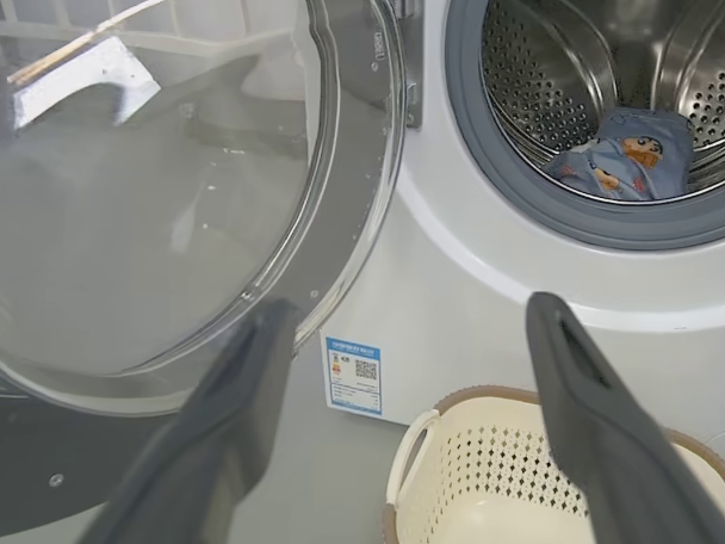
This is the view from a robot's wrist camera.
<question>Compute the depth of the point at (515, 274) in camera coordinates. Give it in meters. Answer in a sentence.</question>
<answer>The distance from the camera to the point at (515, 274) is 0.530 m.</answer>
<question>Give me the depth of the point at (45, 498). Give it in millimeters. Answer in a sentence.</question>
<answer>From where the picture was taken, the point at (45, 498) is about 315 mm away.</answer>
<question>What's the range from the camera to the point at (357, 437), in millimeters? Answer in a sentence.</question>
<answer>The depth of the point at (357, 437) is 688 mm.</answer>
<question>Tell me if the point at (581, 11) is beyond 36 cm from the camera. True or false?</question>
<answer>true</answer>
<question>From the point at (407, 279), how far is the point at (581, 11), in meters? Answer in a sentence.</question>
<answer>A straight line from the point at (407, 279) to the point at (581, 11) would be 0.399 m long.</answer>
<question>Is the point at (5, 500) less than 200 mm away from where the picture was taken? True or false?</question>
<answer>false</answer>
